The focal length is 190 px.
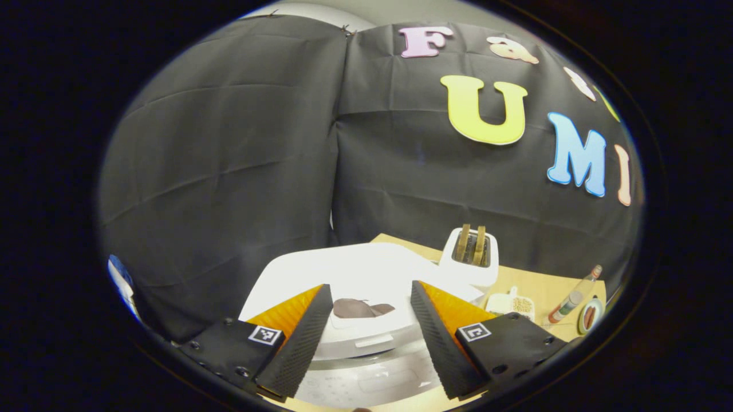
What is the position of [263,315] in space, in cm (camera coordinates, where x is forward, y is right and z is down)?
(8.1, -6.5, 7.5)

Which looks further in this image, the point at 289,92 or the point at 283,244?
the point at 283,244

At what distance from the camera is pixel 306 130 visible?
27.57 inches

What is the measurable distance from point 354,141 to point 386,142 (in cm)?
16.1

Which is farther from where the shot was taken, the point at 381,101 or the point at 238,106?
the point at 381,101

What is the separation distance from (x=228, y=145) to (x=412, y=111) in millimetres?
733

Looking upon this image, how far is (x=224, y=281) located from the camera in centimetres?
58.8

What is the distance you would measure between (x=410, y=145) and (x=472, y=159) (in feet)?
0.83

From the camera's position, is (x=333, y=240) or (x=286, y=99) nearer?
(x=286, y=99)

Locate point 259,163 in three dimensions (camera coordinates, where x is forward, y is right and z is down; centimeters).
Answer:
(61.2, -43.3, -20.2)

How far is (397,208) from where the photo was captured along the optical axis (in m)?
0.79

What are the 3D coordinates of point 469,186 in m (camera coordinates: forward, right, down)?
(0.606, 0.379, -0.096)

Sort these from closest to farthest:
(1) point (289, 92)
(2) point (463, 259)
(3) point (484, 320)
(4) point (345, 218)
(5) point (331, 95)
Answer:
1. (3) point (484, 320)
2. (2) point (463, 259)
3. (1) point (289, 92)
4. (5) point (331, 95)
5. (4) point (345, 218)

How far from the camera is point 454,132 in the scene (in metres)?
0.57

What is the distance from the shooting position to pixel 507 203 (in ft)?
1.78

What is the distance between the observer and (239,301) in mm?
648

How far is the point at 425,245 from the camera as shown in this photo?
77.4 cm

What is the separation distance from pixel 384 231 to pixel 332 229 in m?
0.34

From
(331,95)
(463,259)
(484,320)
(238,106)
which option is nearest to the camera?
(484,320)

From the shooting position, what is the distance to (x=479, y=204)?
60.5 cm

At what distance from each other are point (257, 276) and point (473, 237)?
90.9cm

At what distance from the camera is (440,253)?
26.21 inches

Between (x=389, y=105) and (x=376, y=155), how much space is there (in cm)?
26.2
